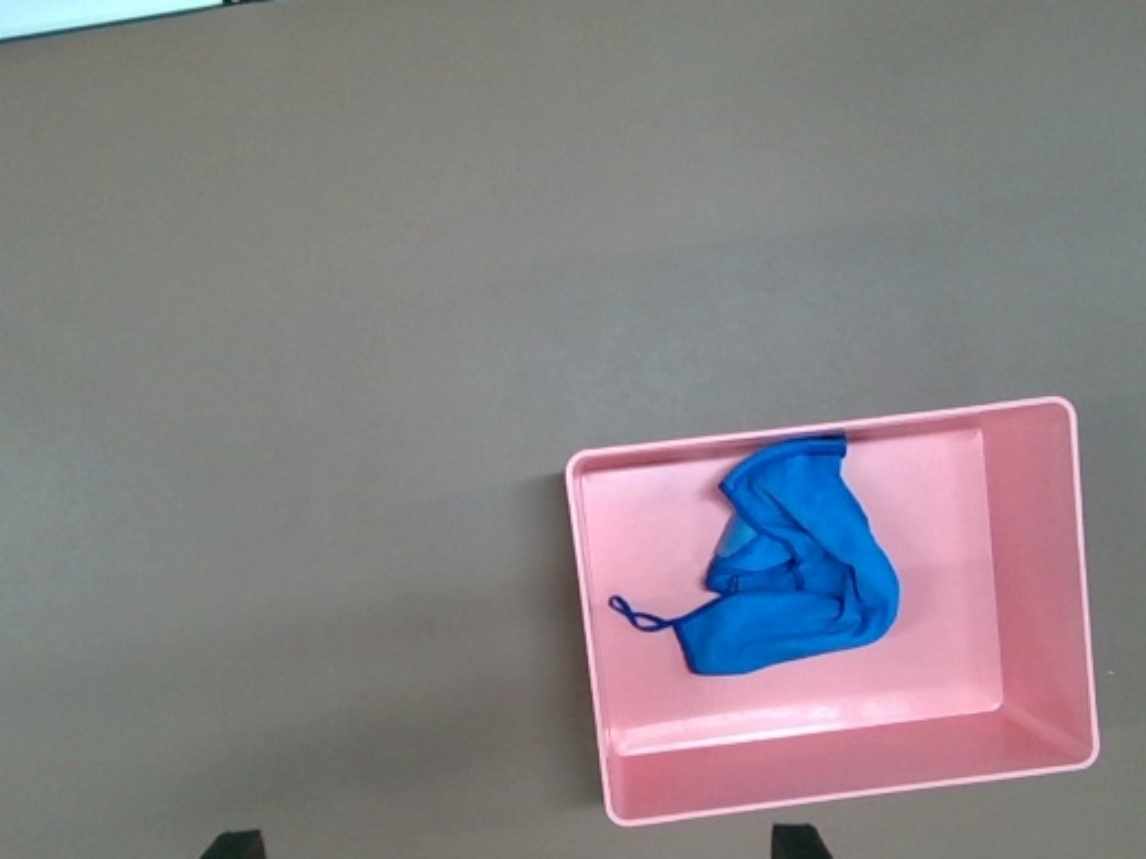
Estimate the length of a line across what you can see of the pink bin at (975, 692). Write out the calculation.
Real size ≈ 33.5 cm
Edge pixels: (588, 640), (1084, 581)
Apparent size = √((1084 - 588)² + (640 - 581)²) = 499 px
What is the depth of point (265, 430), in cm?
62.0
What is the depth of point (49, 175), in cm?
60.4
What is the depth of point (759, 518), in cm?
60.0
